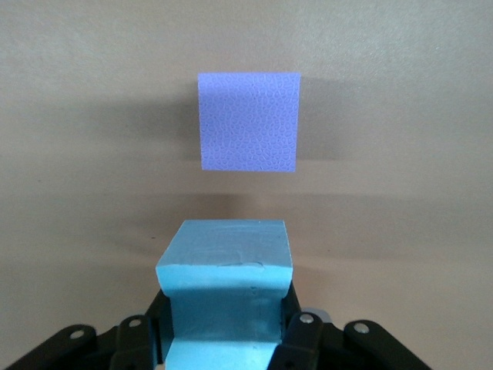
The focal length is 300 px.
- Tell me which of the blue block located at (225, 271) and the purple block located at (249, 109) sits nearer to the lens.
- the blue block
